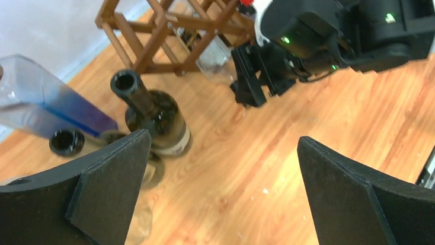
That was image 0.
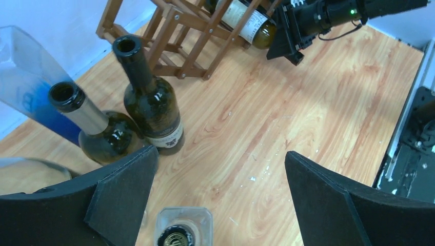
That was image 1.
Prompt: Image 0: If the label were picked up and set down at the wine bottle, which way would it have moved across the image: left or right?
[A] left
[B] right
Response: [A]

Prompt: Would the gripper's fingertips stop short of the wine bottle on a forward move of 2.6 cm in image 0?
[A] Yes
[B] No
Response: [A]

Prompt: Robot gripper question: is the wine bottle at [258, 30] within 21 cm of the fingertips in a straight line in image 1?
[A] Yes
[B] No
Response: [B]

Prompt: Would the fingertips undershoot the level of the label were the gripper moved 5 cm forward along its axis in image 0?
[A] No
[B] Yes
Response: [B]

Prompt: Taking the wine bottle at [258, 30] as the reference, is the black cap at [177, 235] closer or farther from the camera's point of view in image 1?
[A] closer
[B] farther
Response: [A]

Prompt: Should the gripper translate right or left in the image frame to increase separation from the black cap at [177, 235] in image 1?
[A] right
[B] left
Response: [A]

